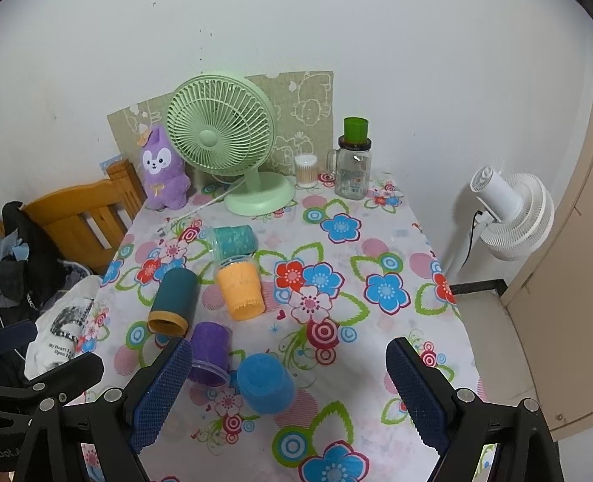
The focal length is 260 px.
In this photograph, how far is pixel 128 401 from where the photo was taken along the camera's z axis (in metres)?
0.059

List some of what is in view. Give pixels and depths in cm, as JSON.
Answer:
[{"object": "purple cup", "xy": [210, 352], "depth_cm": 29.6}, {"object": "blue cup", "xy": [265, 381], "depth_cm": 25.0}, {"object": "teal cup", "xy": [233, 240], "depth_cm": 45.6}, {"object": "orange cup", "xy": [242, 290], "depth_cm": 37.1}]

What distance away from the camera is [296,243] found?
514mm

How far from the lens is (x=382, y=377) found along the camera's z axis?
0.313 meters

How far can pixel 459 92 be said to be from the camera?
533mm

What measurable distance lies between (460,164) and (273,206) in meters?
0.606

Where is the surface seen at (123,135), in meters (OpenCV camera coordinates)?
(-0.478, -0.311, 0.575)

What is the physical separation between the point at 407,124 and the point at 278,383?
679 mm

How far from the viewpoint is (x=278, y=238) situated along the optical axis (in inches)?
20.81

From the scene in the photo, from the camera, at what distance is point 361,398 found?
294mm

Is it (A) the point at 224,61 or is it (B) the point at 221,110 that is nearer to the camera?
(B) the point at 221,110

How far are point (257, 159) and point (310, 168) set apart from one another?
0.181m

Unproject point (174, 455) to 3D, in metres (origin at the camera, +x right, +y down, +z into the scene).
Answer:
(-0.165, 0.285, 0.234)

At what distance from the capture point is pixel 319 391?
0.307 meters

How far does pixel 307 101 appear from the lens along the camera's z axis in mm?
580

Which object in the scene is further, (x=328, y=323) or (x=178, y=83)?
(x=178, y=83)

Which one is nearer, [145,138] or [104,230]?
[145,138]

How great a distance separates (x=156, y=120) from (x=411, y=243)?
26.87 inches
